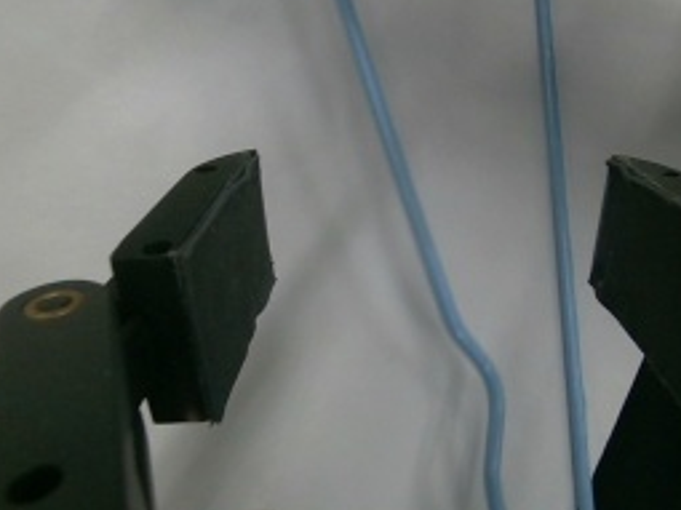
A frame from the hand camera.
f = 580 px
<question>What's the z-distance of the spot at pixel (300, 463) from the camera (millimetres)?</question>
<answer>Approx. 142 millimetres</answer>
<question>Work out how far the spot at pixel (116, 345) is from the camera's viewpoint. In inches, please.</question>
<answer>Approx. 3 inches</answer>
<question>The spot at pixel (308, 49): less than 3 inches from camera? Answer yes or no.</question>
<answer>No</answer>
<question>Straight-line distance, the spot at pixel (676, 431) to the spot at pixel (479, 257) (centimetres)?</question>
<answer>Approx. 9 centimetres</answer>
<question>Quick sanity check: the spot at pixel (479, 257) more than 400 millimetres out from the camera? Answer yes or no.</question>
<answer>No</answer>
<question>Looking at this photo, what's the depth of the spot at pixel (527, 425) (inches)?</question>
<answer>Approx. 6 inches</answer>
